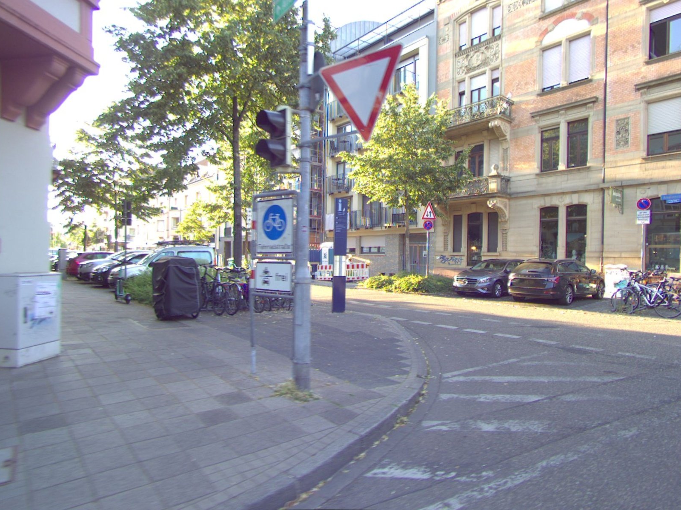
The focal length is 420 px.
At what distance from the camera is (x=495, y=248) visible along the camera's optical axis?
73.3ft

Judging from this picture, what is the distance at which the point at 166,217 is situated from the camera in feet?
205

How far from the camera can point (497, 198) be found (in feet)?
70.3

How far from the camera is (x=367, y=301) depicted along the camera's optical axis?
13.4 meters

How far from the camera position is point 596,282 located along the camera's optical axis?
1597 cm

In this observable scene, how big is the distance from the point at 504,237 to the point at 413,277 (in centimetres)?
715

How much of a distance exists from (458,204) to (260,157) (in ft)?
70.1

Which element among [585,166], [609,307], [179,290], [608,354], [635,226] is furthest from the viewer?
[585,166]

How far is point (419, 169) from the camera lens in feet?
63.9

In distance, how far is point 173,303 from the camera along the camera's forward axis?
825cm

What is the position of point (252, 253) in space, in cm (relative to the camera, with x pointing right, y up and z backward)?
(-99, 1, -471)

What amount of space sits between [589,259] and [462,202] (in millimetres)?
7164

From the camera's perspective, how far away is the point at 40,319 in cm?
497

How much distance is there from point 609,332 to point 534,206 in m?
13.5

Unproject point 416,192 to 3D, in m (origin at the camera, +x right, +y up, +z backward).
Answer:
(3.36, 2.67, -18.72)

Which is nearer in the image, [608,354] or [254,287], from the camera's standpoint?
[254,287]

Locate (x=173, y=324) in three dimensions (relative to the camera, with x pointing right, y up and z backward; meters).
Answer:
(-3.19, -1.27, -7.86)

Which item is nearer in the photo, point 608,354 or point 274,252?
point 274,252

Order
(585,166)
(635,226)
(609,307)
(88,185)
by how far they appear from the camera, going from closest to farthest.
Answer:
1. (609,307)
2. (635,226)
3. (585,166)
4. (88,185)

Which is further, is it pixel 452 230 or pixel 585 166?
pixel 452 230

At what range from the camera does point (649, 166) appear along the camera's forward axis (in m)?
17.3

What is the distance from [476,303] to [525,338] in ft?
19.8

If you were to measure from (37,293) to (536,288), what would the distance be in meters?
13.3
